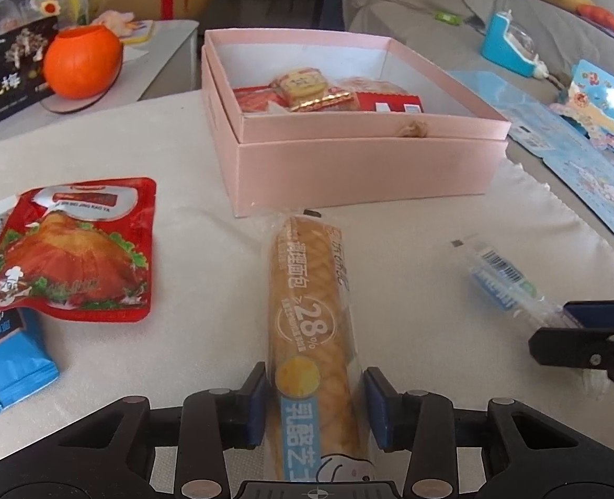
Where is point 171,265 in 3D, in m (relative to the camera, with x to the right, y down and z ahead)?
(-0.072, 0.008, 0.199)

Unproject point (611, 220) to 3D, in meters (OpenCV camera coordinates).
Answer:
(0.454, -0.054, 0.456)

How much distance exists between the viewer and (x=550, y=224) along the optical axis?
0.900ft

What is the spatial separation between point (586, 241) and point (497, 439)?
27.4cm

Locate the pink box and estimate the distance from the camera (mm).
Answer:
[356,172], 234 mm

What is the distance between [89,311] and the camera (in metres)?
0.159

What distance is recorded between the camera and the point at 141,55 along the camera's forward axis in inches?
30.39

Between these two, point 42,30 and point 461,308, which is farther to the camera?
point 42,30

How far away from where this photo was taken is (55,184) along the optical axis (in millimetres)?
238

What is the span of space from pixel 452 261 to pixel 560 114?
0.749 meters

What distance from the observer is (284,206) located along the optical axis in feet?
0.775

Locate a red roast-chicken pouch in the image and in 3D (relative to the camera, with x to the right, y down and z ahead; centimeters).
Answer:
[68, 250], at (-12.2, -0.2, 17.4)

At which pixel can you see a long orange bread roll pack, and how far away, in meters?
[311,313], 0.147 meters

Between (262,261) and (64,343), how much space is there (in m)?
0.112

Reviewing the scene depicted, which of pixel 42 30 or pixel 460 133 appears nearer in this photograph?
pixel 460 133

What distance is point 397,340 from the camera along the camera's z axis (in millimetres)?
183

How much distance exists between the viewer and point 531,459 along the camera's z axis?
0.059 m

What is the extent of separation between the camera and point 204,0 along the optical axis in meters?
1.609

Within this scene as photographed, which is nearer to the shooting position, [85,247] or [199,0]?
[85,247]

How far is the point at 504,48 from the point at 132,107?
1030mm
